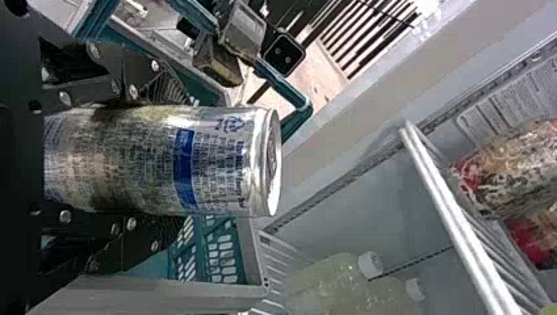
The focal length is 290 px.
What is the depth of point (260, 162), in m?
0.121
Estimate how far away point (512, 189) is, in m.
0.244
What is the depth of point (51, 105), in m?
0.091
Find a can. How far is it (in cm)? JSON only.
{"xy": [159, 160], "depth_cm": 12.0}
